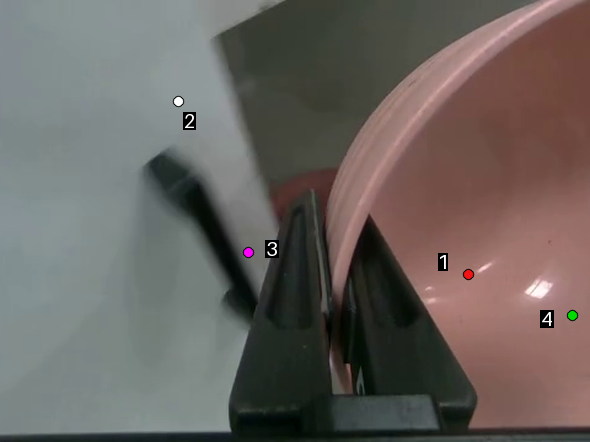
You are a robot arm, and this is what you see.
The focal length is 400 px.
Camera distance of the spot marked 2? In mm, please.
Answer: 159
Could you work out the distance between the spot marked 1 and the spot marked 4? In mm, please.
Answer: 42
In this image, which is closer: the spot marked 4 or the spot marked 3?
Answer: spot marked 4
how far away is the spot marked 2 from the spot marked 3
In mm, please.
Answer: 98
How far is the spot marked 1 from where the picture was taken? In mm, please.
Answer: 165
